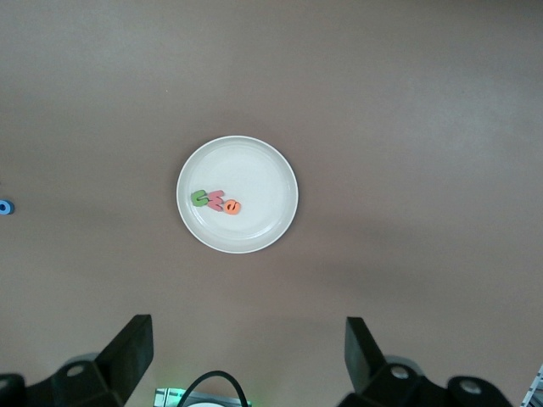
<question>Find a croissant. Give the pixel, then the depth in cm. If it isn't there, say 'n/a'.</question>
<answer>n/a</answer>
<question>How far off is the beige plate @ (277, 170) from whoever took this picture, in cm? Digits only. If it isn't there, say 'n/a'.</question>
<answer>54.5</answer>
